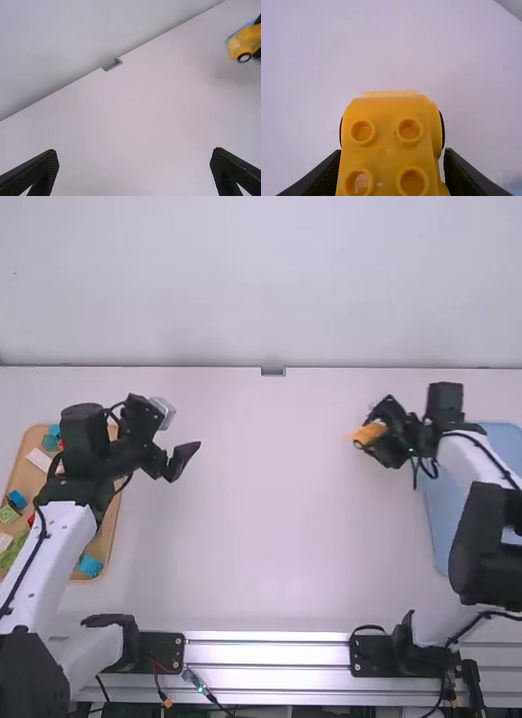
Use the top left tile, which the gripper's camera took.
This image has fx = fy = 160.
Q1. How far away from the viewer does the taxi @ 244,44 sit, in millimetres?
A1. About 329 mm.

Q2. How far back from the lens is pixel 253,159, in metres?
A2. About 0.313 m.

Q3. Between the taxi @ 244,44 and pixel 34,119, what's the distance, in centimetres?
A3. About 50.7 cm.

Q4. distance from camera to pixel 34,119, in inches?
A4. About 15.2 in.

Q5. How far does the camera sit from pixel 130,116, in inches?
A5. About 15.1 in.

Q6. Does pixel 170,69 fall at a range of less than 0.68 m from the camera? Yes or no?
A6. Yes.

